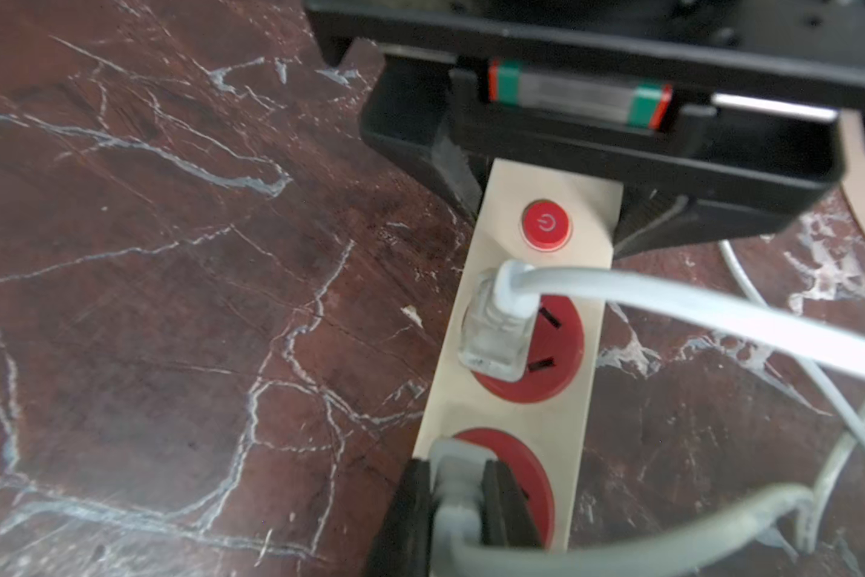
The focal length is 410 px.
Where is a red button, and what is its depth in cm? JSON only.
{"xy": [543, 219], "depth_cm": 13.6}
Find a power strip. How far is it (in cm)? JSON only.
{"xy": [547, 424], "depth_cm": 11.8}
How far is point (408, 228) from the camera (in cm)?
15.9
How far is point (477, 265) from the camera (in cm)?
13.4
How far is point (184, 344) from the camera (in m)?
0.129
